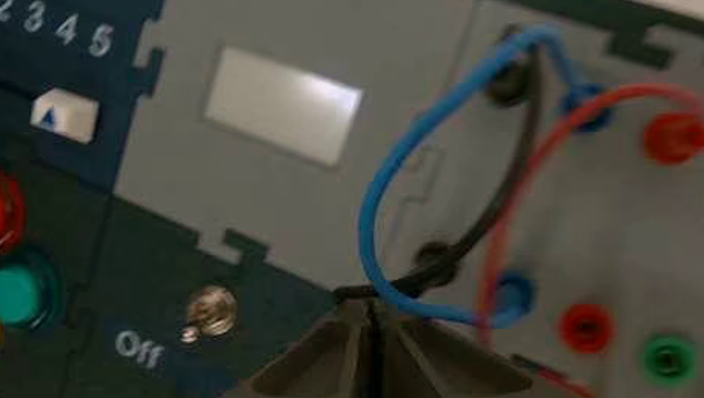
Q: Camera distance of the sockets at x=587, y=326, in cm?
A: 18.8
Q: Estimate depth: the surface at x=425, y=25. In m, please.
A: 0.195
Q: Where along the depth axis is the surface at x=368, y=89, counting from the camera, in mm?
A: 202
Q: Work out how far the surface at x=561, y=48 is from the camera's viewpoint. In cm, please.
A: 18.3
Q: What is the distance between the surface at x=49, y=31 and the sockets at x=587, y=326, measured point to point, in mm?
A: 205
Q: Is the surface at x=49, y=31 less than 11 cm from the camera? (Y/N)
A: N.
